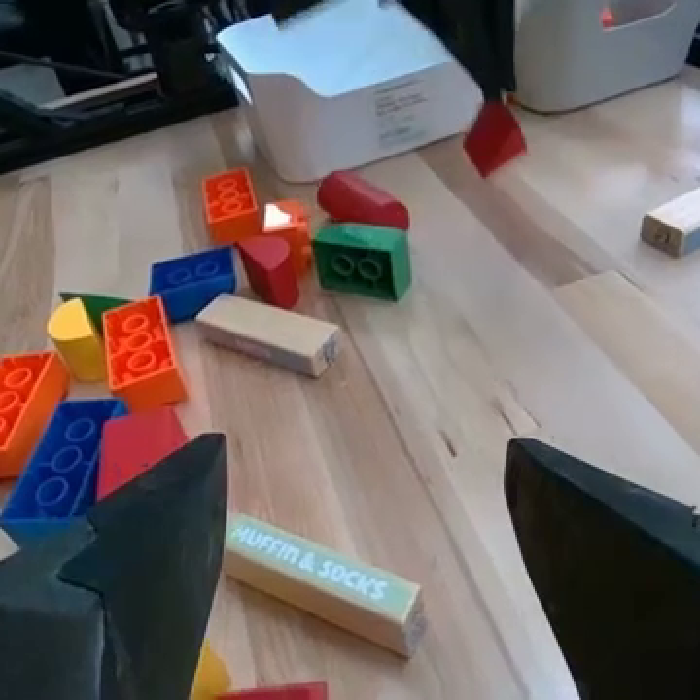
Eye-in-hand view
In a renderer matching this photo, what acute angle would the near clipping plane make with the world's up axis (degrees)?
About 42°.
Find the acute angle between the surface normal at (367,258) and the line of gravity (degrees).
About 89°.
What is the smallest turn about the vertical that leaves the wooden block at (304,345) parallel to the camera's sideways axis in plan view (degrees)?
About 33°.
